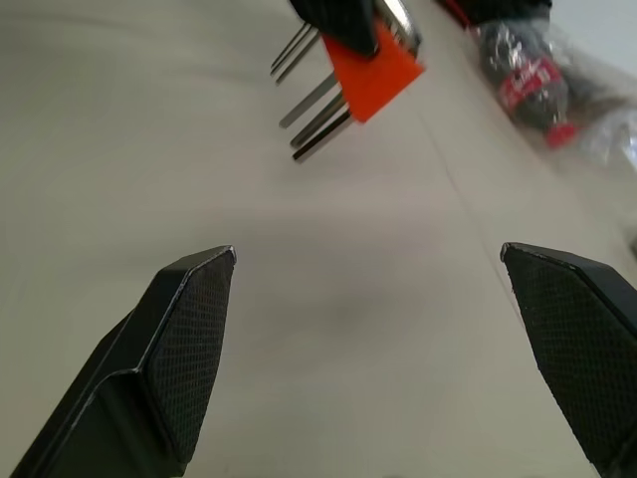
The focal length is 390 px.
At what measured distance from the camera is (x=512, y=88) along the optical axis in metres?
0.52

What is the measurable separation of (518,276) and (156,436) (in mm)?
86

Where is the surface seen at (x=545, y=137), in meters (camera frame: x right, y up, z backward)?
(0.314, 0.136, -0.525)

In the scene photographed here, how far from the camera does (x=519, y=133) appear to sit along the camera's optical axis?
21.39 inches

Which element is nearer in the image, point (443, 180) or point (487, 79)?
point (443, 180)

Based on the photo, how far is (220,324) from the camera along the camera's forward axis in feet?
0.30

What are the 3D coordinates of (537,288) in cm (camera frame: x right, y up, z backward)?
(5.0, -1.1, -8.6)

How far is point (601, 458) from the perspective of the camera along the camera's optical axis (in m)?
0.07

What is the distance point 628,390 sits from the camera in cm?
6.1

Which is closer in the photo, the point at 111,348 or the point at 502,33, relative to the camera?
the point at 111,348

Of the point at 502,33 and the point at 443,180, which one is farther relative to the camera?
the point at 502,33

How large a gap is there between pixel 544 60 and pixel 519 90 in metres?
0.05

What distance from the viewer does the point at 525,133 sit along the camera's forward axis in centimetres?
54.1

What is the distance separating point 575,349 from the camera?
0.239ft

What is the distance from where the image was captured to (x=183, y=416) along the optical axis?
6.8 cm

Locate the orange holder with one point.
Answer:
[374, 74]
